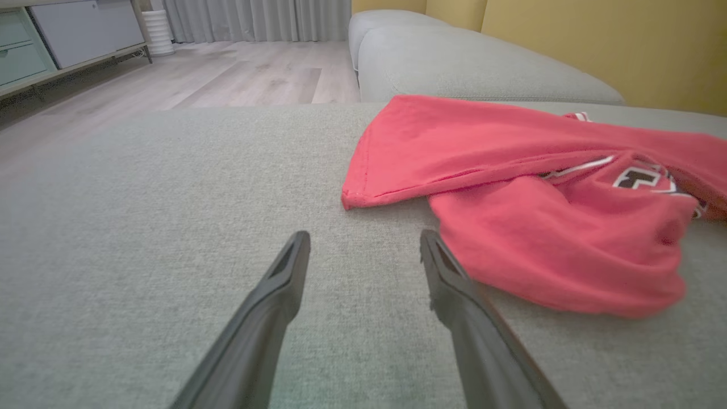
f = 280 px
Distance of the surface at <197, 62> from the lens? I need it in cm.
227.7 cm
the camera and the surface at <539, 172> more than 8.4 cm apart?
yes
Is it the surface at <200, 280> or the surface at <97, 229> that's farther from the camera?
the surface at <97, 229>
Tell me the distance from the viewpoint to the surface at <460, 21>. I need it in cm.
158.3 cm
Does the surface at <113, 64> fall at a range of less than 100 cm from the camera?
no
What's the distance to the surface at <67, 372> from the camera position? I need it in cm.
11.9 cm
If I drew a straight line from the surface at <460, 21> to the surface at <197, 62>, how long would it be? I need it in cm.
207.9 cm
